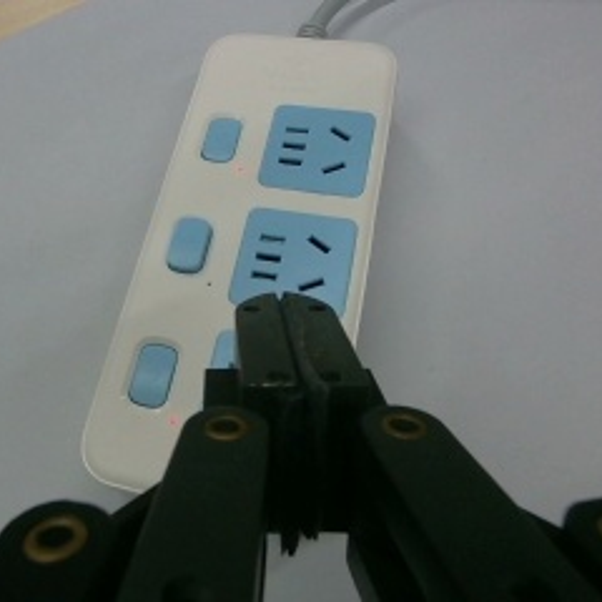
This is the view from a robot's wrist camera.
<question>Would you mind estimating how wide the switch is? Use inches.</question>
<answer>0.5</answer>
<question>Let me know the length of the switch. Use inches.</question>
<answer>0.7</answer>
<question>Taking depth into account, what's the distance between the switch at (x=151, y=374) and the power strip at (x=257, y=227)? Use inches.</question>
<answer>2.2</answer>
